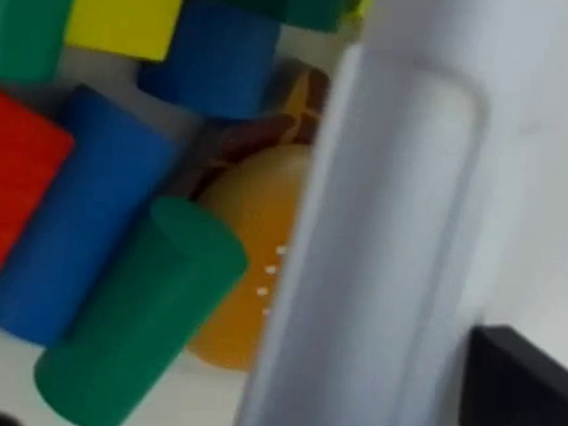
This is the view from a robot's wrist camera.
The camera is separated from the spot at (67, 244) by 22.0cm.
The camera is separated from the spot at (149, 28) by 22.5cm.
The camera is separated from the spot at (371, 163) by 13.1cm.
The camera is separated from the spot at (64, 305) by 22.6cm.
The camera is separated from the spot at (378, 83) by 13.3cm.
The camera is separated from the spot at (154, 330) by 22.8cm.
